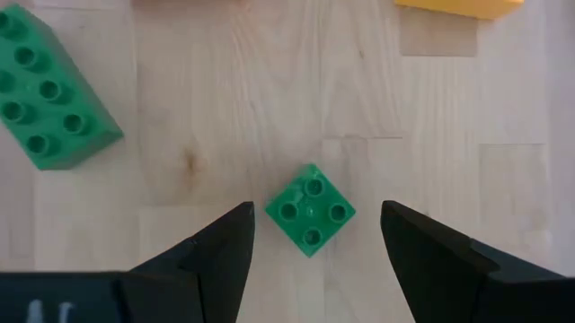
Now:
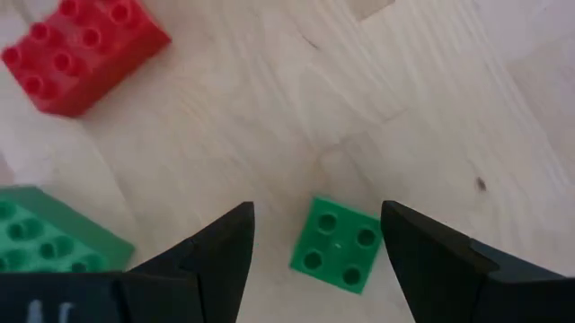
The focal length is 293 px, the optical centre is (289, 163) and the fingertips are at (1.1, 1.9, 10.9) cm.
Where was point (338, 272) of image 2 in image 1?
[303, 230]
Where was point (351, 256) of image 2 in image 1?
[320, 223]
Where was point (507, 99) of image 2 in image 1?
[469, 162]
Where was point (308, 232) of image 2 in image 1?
[294, 188]
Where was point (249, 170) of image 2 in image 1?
[262, 117]
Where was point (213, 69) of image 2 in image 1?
[274, 24]
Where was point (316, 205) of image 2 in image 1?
[310, 171]
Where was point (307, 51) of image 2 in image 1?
[354, 55]
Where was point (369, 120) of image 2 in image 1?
[373, 131]
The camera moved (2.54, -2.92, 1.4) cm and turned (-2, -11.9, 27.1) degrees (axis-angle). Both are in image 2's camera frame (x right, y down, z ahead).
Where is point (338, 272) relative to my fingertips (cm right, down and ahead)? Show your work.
Same point in image 1: (303, 230)
Lens distortion: small
Corrected for the turn = (303, 230) rotated by (2, 11.9, -27.1) degrees = (391, 194)
Disparity in y = 194 - 272 = -78 px
Pixels from centre = 194 - 163 = 31 px
Depth = (focal length * move down - pixels from centre * move ahead) / disparity = (293 * (-2.92) - 31 * 1.4) / (-78) = (-855.56 - 43.4) / (-78) = -898.96 / (-78) = 11.5 cm
Right of the camera = (x - centre x) * depth / focal length = (338 - 289) * 11.5 / 293 = 1.9 cm
Down from the camera = (y - centre y) * depth / focal length = (272 - 163) * 11.5 / 293 = 4.3 cm
Offset = (right, down, depth) - fingertips = (1.9, 4.3, 11.5) - (1.1, 1.9, 10.9) = (0.8, 2.4, 0.6) cm
Between the fingers? no
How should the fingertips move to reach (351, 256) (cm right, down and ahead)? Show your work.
Same point in image 1: (320, 223)
Lens distortion: small
Corrected for the turn = (320, 223) rotated by (2, 11.9, -27.1) degrees = (404, 179)
Disparity in y = 179 - 256 = -77 px
Pixels from centre = 179 - 163 = 16 px
Depth = (focal length * move down - pixels from centre * move ahead) / disparity = (293 * (-2.92) - 16 * 1.4) / (-77) = (-855.56 - 22.4) / (-77) = -877.96 / (-77) = 11.4 cm
Right of the camera = (x - centre x) * depth / focal length = (351 - 289) * 11.4 / 293 = 2.4 cm
Down from the camera = (y - centre y) * depth / focal length = (256 - 163) * 11.4 / 293 = 3.6 cm
Offset = (right, down, depth) - fingertips = (2.4, 3.6, 11.4) - (1.1, 1.9, 10.9) = (1.3, 1.7, 0.5) cm
Between the fingers? no
